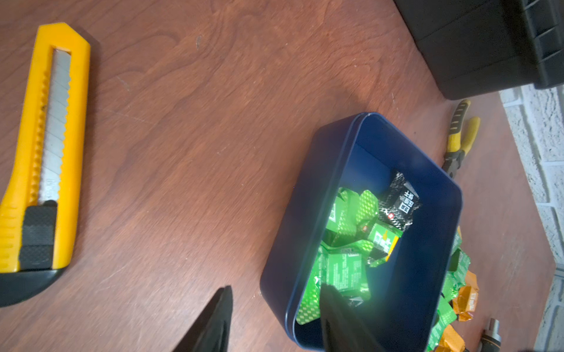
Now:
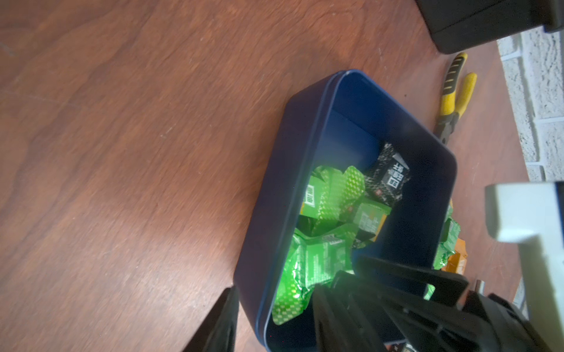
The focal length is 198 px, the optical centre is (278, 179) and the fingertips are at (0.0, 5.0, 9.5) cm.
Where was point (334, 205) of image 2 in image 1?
[351, 222]
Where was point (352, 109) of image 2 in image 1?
[369, 142]
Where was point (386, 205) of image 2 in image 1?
[397, 228]
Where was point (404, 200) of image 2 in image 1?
[414, 226]
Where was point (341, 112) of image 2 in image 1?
[360, 144]
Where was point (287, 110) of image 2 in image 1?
[315, 139]
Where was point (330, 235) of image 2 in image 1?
[348, 249]
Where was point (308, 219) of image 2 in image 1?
[329, 233]
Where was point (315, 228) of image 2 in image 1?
[334, 241]
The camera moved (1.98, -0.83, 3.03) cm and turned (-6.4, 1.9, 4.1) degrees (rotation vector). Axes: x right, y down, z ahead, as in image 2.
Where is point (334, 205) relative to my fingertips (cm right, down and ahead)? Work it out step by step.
In image 1: (351, 222)
Lens distortion: small
With the camera's turn undone = (351, 222) rotated by (6.4, -1.9, -4.1) degrees = (345, 194)
Parallax in x = 345 − 334 = 11 px
Pixels from centre = 345 − 278 = 67 px
Depth = (focal length × move right − pixels from centre × move ahead) ÷ parallax = (198 × 1.98 − 67 × 3.03) ÷ 11 = (392.04 − 203.01) ÷ 11 = 189.03 ÷ 11 = 17.2 cm
Right of the camera ≈ 4.9 cm
Down from the camera ≈ 2.1 cm
Offset = (right, down, depth) − fingertips = (4.9, 2.1, 17.2) − (0.0, 5.0, 9.5) = (4.9, -2.9, 7.7) cm
Between the fingers? no
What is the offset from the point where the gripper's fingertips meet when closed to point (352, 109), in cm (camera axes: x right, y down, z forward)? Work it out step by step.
In image 1: (369, 142)
Lens distortion: small
With the camera's turn undone = (369, 142) rotated by (6.4, -1.9, -4.1) degrees = (360, 113)
Parallax in x = 360 − 352 = 8 px, too small to triangulate
Depth ≈ 18.1 cm
Right of the camera ≈ 6.8 cm
Down from the camera ≈ -6.0 cm
Offset = (right, down, depth) − fingertips = (6.8, -6.0, 18.1) − (0.0, 5.0, 9.5) = (6.8, -11.0, 8.6) cm
Between the fingers? no
